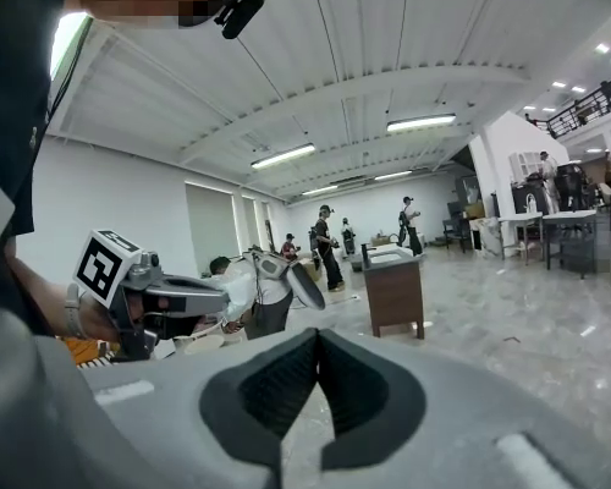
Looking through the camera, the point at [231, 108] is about 6.5 feet away.
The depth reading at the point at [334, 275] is 11.6 feet.
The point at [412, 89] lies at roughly 6.4 feet from the camera.
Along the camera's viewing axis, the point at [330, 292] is 11.5 feet out.
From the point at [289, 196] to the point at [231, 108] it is 9.8 feet.
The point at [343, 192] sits 15.8 feet from the camera.
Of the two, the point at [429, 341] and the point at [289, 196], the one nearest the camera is the point at [429, 341].
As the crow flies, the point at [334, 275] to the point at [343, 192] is 8.0 feet.
